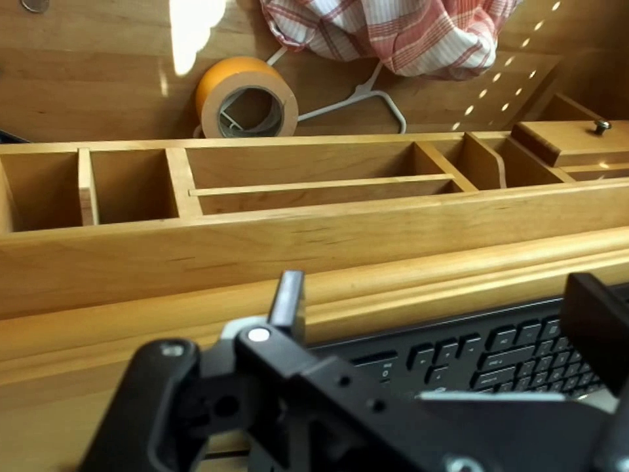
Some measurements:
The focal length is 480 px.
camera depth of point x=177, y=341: 111 mm
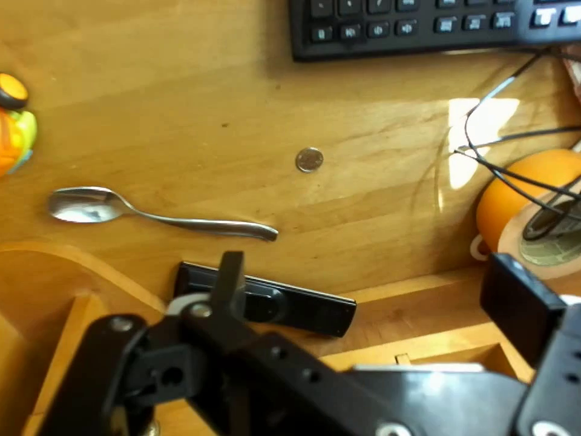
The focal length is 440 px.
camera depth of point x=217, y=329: 106 mm
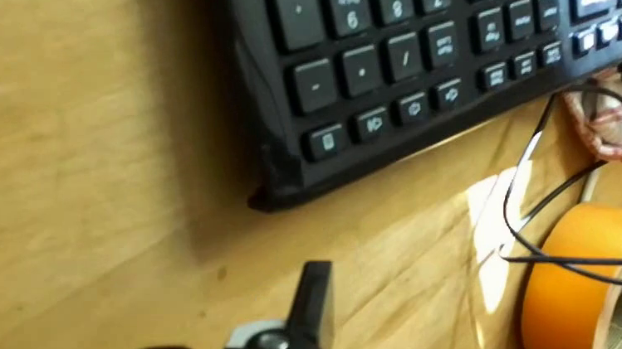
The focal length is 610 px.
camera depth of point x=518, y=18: 240 mm
